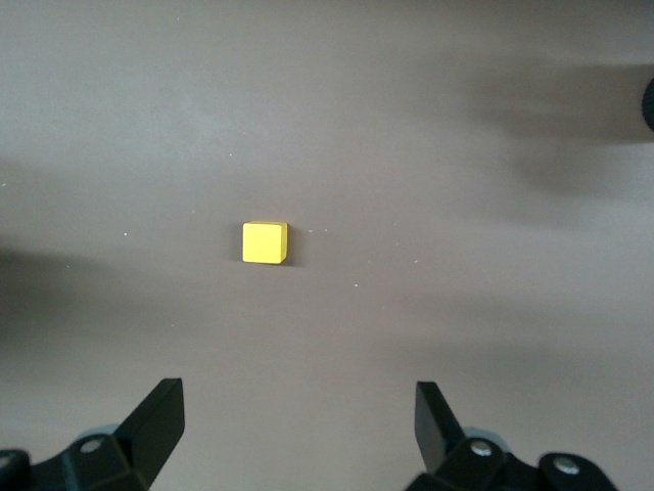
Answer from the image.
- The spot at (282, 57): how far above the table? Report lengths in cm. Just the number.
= 0.0
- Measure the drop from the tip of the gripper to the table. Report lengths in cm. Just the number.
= 39.0
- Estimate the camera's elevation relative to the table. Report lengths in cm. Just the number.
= 54.4
